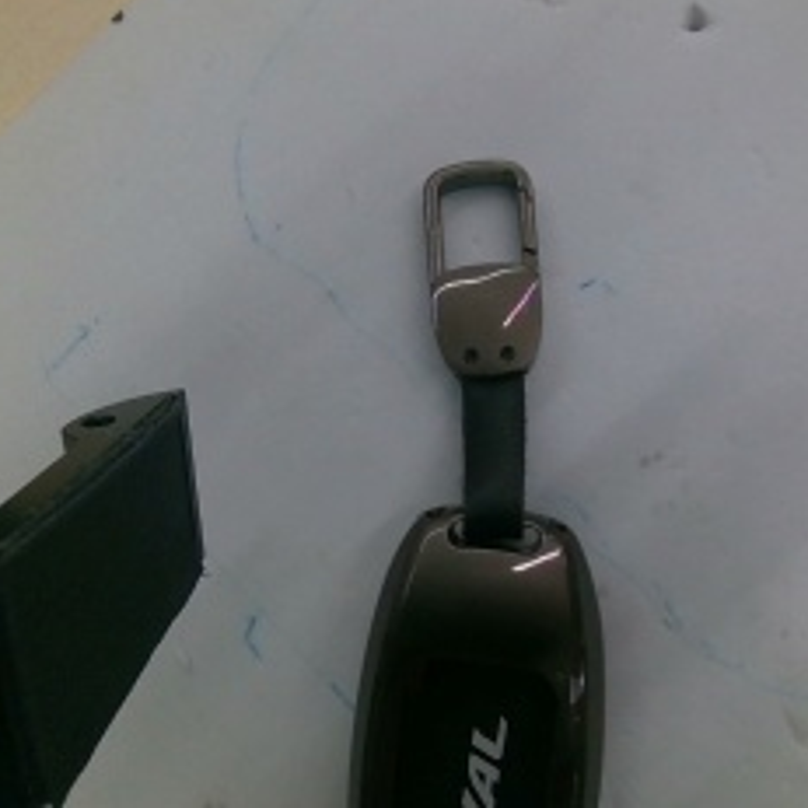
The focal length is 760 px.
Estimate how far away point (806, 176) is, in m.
0.145
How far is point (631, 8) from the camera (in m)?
0.153
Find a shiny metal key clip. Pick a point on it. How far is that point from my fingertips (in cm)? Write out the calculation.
Where the fingertips would meet: at (527, 431), depth ≈ 11.2 cm
Shiny metal key clip: at (487, 295), depth ≈ 13.9 cm
Forward = object depth - fingertip depth = 13.9 - 11.2 = 2.7 cm
Right of the fingertips ≈ -0.5 cm
Down from the fingertips ≈ -2.3 cm
Distance = sqrt(forward^2 + right^2 + down^2) = sqrt(2.7^2 + (-0.5)^2 + (-2.3)^2) = 3.6 cm
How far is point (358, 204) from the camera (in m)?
0.152
